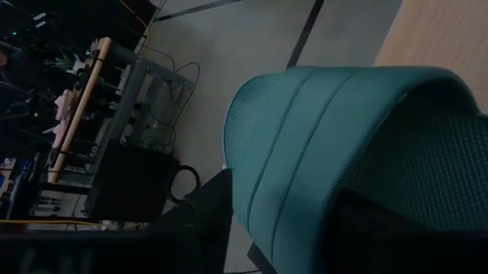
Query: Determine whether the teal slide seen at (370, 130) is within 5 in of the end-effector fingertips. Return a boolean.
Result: True
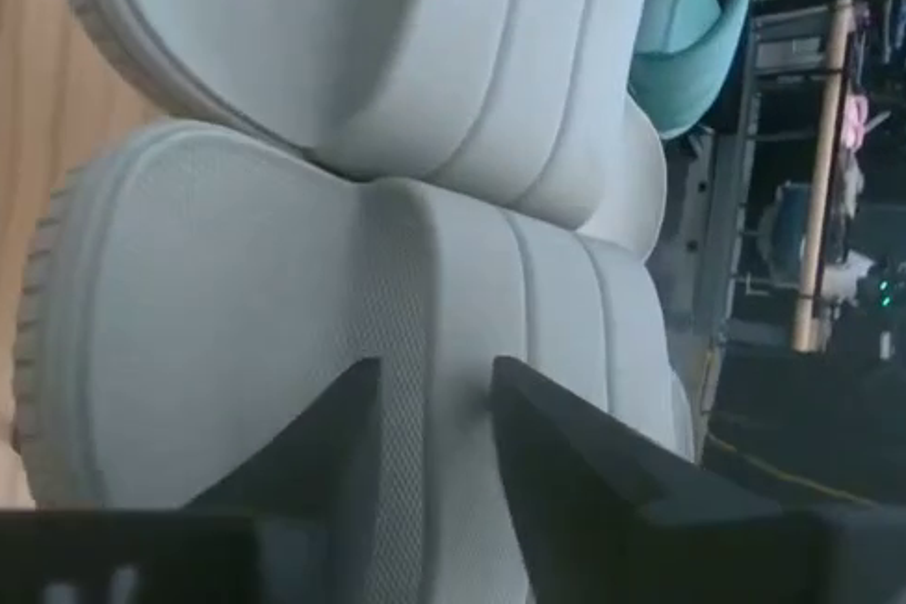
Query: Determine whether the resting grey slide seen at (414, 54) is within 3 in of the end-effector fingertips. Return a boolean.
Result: True
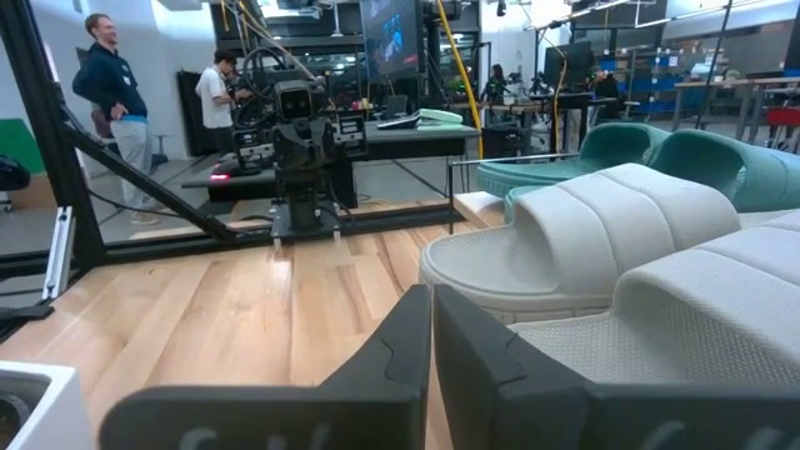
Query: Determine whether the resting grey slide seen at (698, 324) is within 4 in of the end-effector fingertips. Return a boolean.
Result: True
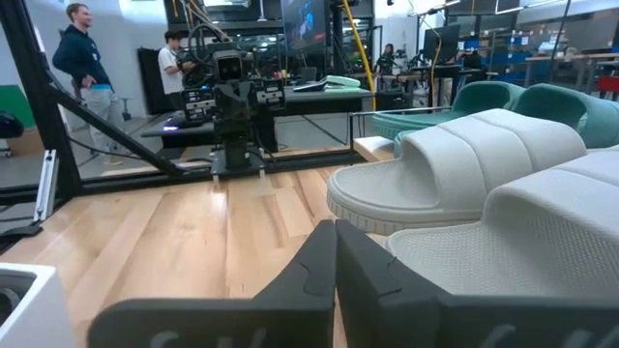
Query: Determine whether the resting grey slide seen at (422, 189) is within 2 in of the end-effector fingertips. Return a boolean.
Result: False
